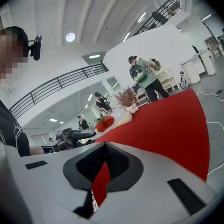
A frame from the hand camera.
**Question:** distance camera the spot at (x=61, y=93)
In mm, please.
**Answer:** 2356 mm or so.

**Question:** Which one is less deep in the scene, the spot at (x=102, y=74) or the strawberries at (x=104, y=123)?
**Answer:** I'd say the strawberries at (x=104, y=123).

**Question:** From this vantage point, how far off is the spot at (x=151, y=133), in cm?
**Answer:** 26.0 cm from the camera.

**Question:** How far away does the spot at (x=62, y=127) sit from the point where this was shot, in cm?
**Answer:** The spot at (x=62, y=127) sits about 455.8 cm away.

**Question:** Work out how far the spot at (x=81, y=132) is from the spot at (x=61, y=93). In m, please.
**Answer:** roughly 3.130 m

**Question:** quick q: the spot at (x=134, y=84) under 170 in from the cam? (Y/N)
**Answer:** Y

